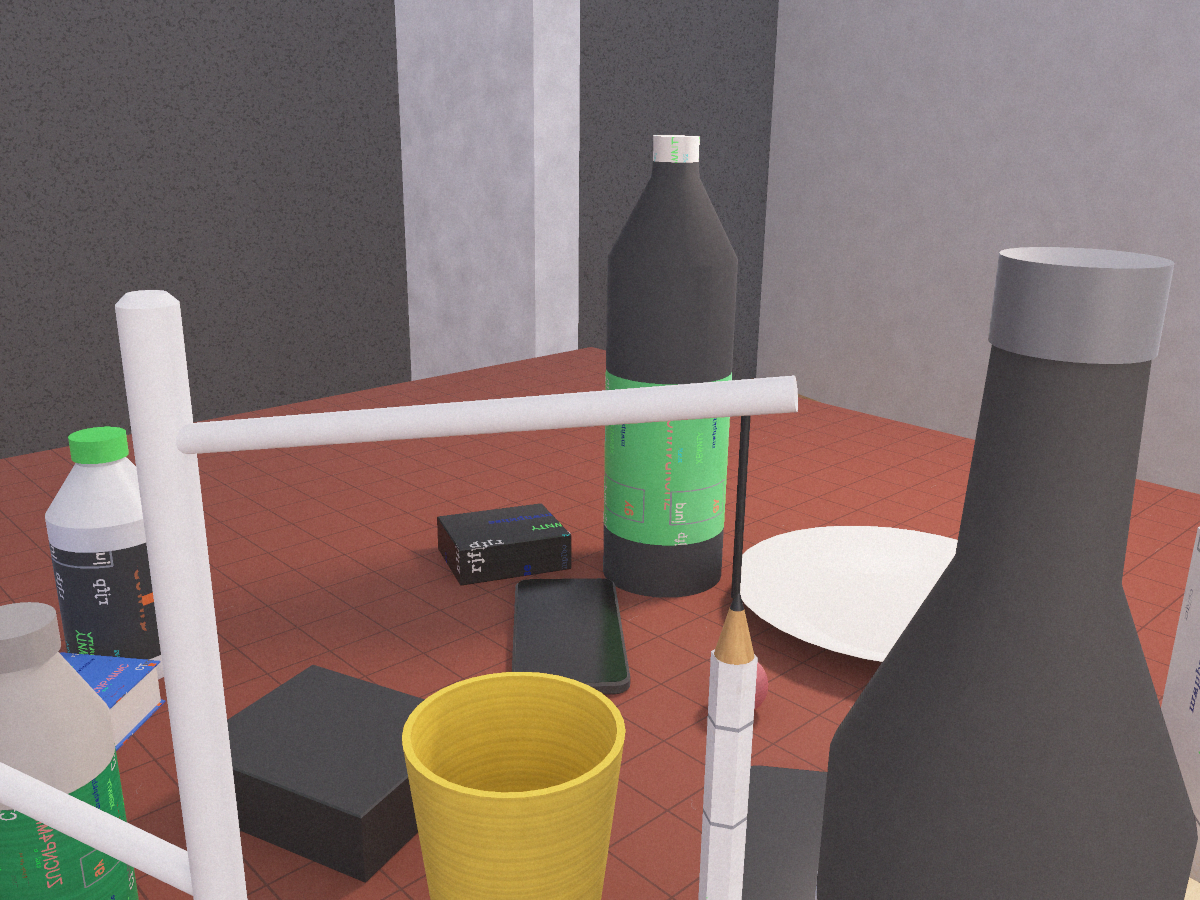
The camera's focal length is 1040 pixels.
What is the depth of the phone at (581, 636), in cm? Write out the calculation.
Physical size: about 7.0 cm
Edges: (513, 636), (623, 636)
Size in pixels = 623 - 513 = 110 px
Depth = focal length * physical size / size in pixels = 1040 * 7.0 / 110 = 66.2 cm
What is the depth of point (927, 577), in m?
0.76
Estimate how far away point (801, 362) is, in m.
4.30
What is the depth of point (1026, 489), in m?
0.20
